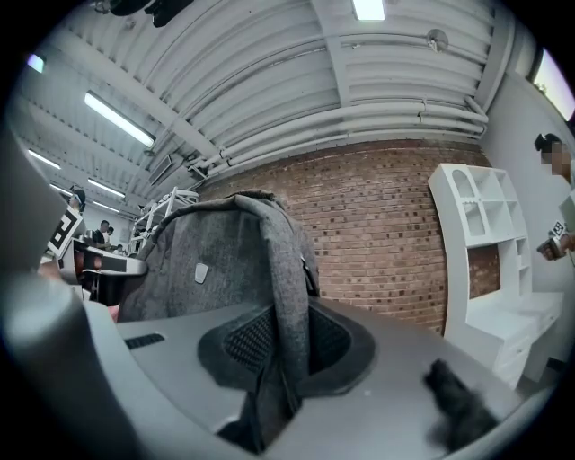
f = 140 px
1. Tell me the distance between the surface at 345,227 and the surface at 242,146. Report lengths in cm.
147.6 centimeters.
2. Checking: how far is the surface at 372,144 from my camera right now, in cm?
125.9 centimeters.
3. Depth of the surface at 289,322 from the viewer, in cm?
7.6 centimeters.
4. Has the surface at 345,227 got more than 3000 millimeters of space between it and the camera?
No.
